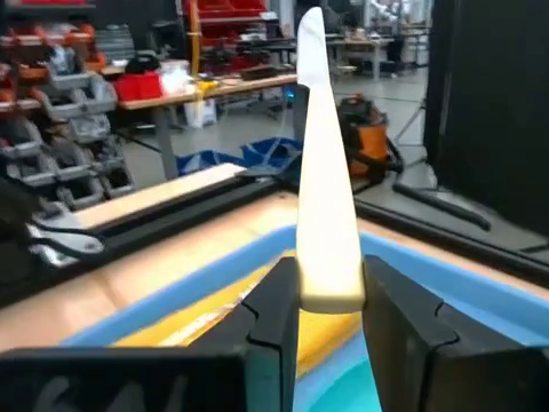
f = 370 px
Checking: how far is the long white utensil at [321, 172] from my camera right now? Measured from the camera, the long white utensil at [321, 172] is 5.5 inches away.
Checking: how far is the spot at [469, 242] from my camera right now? Measured from the camera, the spot at [469, 242] is 14.9 inches away.
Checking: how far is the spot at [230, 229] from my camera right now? Measured from the camera, the spot at [230, 229] is 19.2 inches away.
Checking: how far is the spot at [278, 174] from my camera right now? Measured from the camera, the spot at [278, 174] is 23.0 inches away.
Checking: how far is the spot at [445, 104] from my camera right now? Measured from the camera, the spot at [445, 104] is 92.3 inches away.
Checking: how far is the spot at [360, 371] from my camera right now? Measured from the camera, the spot at [360, 371] is 9.6 inches away.
